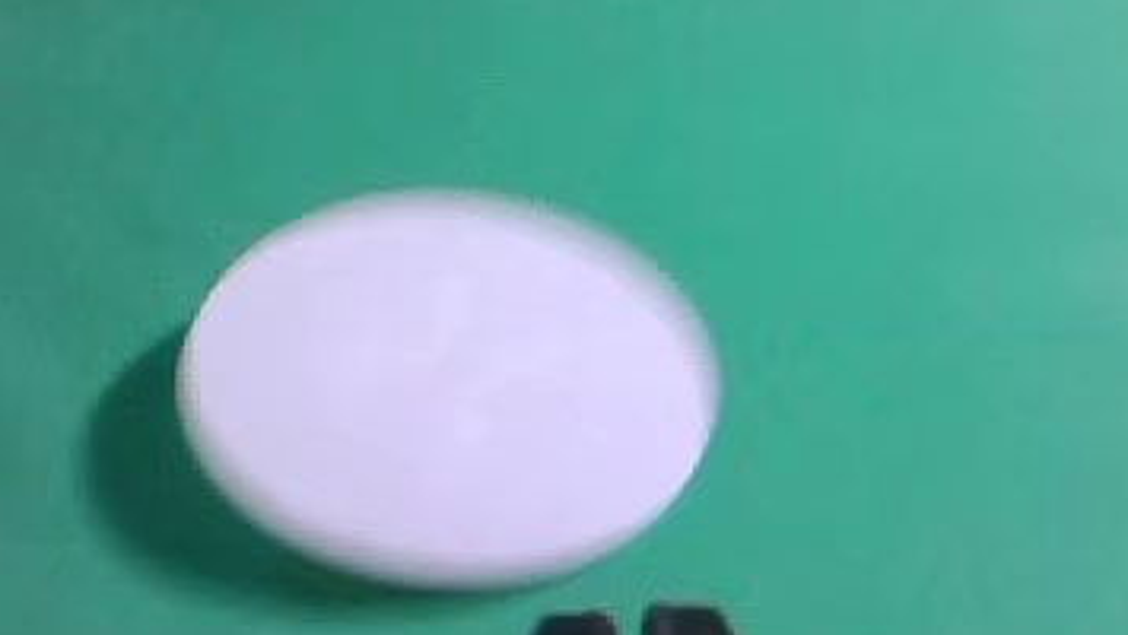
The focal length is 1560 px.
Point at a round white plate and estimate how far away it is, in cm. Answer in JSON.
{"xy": [449, 388], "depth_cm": 34.4}
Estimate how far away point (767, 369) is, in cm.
36.0
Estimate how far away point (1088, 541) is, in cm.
31.7
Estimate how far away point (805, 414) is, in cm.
34.9
